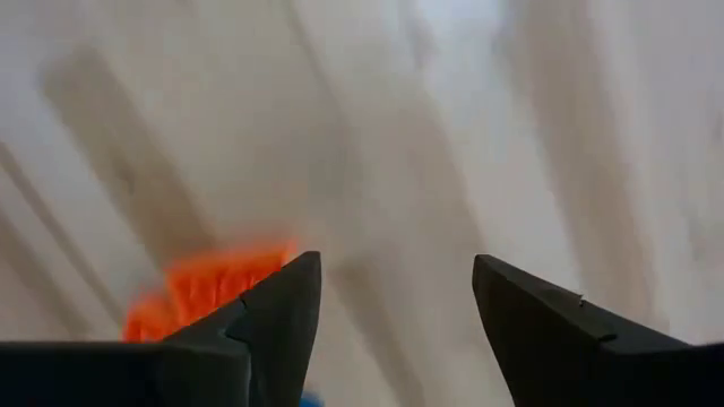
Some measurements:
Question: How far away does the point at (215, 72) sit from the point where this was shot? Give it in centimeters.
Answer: About 18 cm from the camera.

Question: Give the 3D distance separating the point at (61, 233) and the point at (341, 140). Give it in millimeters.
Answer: 167 mm

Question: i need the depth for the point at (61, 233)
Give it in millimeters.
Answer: The depth is 205 mm.

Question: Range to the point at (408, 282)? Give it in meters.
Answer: Maybe 0.21 m.

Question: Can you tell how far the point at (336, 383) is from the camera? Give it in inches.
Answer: That's 9 in.

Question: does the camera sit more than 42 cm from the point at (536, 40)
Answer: No.

